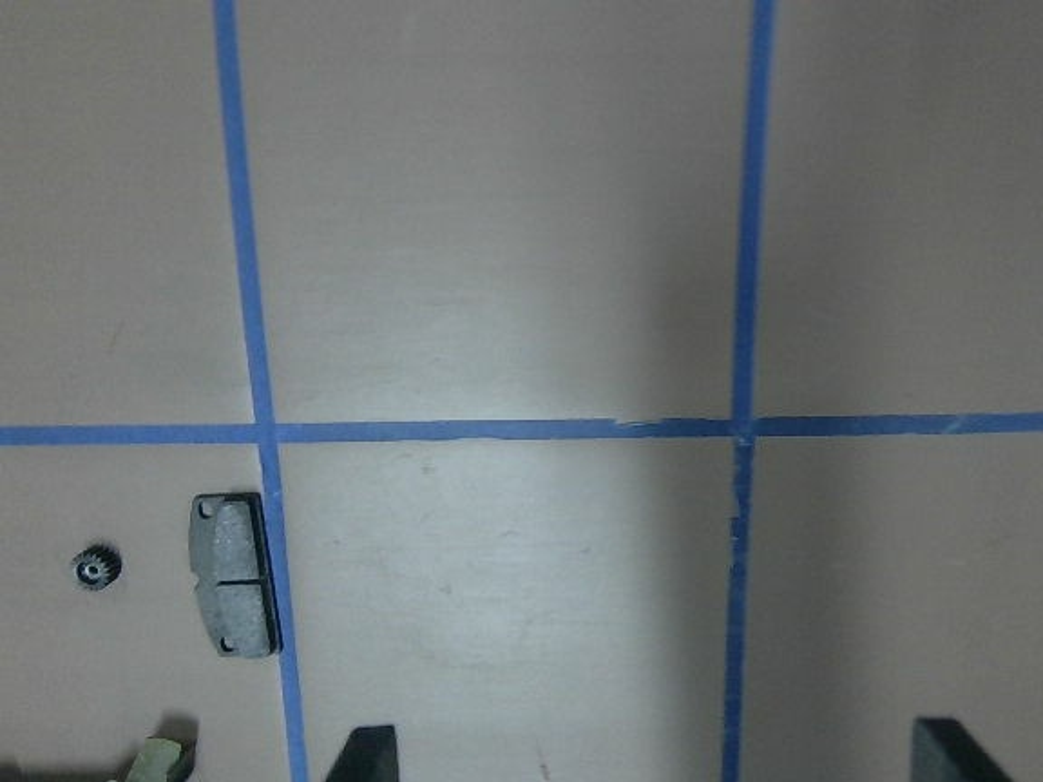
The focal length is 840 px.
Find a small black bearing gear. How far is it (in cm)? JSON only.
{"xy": [98, 565], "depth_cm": 48.3}
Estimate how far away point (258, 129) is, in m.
0.449
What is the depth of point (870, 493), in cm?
47.4
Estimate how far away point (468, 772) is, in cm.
50.9
